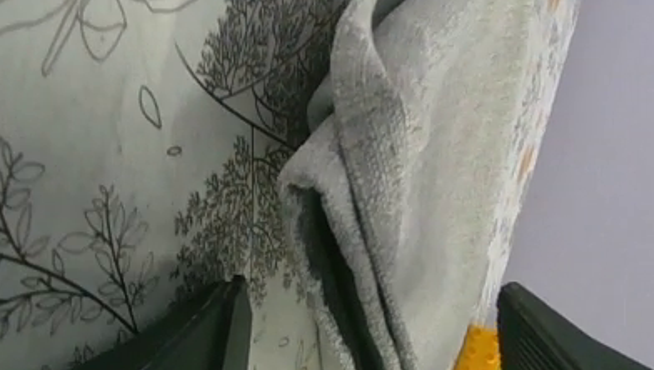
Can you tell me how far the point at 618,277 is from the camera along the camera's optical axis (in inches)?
30.18

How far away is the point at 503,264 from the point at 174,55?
0.640 m

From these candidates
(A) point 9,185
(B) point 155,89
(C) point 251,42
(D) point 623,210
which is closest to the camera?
(A) point 9,185

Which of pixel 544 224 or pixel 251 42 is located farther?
pixel 544 224

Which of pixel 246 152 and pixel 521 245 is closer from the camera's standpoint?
pixel 246 152

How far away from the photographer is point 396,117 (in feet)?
0.444

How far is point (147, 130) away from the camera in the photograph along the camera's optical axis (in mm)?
114

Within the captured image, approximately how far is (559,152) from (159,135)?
736mm

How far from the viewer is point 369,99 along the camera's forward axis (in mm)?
131

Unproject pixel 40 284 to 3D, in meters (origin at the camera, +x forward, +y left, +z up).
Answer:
(0.101, 0.039, -0.014)

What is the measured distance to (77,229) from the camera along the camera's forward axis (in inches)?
4.13

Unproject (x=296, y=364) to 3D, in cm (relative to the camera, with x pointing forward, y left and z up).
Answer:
(20.9, 0.9, -5.2)

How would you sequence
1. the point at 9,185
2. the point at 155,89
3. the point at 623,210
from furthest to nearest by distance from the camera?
the point at 623,210
the point at 155,89
the point at 9,185

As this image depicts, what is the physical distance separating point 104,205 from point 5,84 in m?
0.028

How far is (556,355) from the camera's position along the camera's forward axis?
3.77 inches

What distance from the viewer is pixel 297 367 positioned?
209 millimetres

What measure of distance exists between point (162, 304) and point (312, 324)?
8.5 centimetres

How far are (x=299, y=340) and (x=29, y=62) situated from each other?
134 millimetres

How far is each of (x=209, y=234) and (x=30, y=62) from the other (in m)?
0.059

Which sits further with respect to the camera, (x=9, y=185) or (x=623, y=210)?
(x=623, y=210)

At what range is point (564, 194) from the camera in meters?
0.789

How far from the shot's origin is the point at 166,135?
119 mm

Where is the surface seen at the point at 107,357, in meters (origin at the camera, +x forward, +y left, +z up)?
(0.101, 0.030, -0.024)
